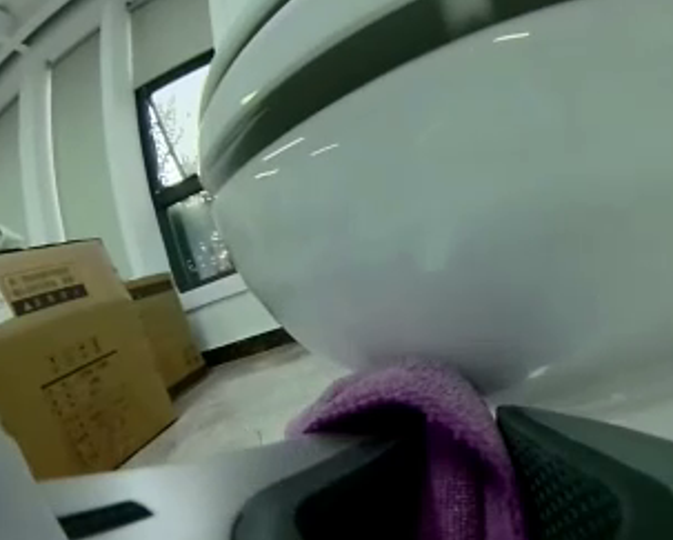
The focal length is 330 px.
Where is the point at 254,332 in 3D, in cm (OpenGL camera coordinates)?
(-46.3, -34.3, -196.5)

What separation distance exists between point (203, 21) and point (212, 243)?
147.5cm

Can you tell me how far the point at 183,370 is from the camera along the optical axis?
169.4 centimetres

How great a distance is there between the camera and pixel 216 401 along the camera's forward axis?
136.5 centimetres

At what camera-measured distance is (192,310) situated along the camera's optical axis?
2038 mm

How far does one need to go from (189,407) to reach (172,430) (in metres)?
0.20

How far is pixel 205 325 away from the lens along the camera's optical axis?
6.653 ft

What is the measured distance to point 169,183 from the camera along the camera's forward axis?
2.30m

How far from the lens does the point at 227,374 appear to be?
172.3cm

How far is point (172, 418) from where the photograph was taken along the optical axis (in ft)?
4.22

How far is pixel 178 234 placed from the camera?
7.715 ft

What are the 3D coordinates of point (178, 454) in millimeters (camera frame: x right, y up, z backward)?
(-494, -535, -978)

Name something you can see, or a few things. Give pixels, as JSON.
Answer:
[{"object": "bowl", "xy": [634, 203]}, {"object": "cloth", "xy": [451, 490]}]
